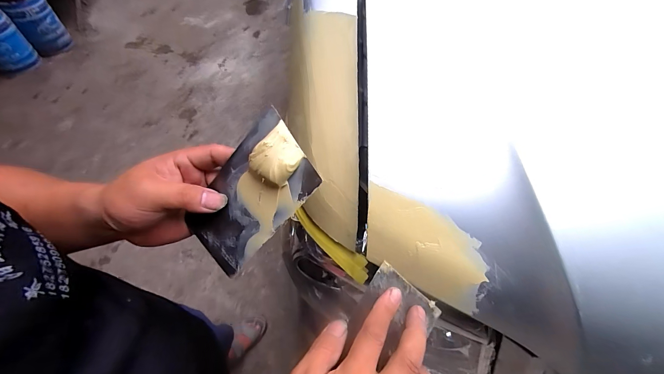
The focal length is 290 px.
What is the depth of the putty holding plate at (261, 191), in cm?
24.6
